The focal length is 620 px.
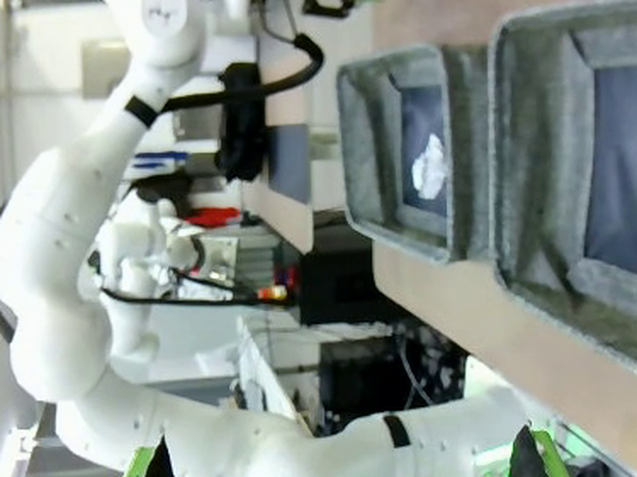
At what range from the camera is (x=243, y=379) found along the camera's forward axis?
8.855 ft

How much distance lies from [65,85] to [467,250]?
575.3 centimetres

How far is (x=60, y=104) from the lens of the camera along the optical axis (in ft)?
18.167

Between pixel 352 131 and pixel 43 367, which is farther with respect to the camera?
pixel 352 131

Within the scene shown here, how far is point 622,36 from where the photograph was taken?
1.353ft

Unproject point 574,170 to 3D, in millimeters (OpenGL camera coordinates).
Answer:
(212, 59, -486)

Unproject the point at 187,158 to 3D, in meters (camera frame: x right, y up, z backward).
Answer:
(-1.306, 0.814, -6.158)

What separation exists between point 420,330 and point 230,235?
976mm

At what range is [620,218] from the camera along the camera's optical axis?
1.457ft

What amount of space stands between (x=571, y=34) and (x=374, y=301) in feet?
5.178

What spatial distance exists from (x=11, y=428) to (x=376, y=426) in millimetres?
4465

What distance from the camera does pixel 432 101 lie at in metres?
0.739

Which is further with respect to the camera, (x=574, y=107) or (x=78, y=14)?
(x=78, y=14)

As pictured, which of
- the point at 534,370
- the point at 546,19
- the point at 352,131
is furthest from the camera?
the point at 352,131

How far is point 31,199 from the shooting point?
0.617 m

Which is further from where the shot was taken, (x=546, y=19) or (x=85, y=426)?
(x=85, y=426)

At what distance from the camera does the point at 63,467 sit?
4.346m

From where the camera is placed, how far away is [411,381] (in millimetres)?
2821

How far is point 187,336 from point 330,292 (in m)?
1.134

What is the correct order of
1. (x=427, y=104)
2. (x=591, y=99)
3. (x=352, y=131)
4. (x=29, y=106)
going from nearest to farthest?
(x=591, y=99) → (x=427, y=104) → (x=352, y=131) → (x=29, y=106)

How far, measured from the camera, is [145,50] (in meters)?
0.693

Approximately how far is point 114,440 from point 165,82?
0.423 meters

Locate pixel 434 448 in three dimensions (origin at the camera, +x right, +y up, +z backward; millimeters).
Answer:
(155, -276, -783)
